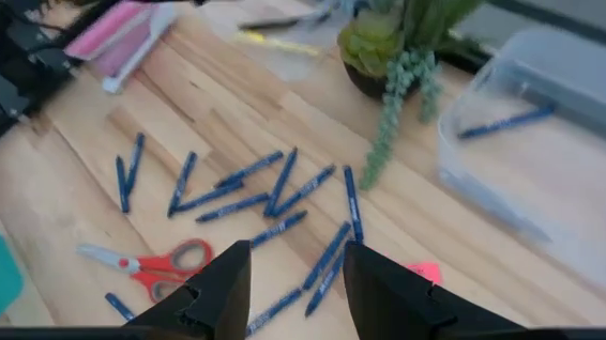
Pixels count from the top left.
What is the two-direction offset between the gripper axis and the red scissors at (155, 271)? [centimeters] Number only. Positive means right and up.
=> [-13.4, -15.7]
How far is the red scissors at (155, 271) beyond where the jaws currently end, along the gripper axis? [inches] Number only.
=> 9.1
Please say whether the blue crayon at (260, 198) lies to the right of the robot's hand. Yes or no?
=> No.
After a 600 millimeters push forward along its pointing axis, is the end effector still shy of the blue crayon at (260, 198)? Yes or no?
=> No.
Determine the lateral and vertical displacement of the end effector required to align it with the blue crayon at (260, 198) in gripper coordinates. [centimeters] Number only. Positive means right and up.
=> [-1.8, -8.3]
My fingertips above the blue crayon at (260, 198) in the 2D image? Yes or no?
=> No.
